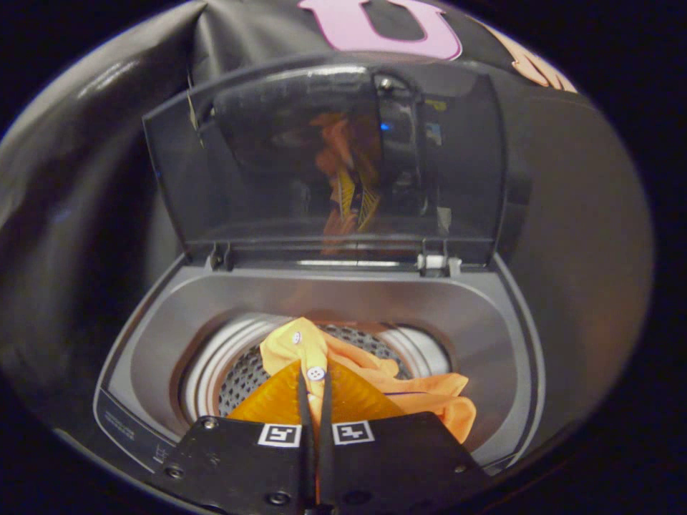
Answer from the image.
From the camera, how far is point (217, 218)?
23 centimeters
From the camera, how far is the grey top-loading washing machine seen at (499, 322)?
15 centimeters
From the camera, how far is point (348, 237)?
24 centimeters
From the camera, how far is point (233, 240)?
25 centimeters
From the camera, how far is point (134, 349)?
14 centimeters
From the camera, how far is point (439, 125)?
15 centimeters
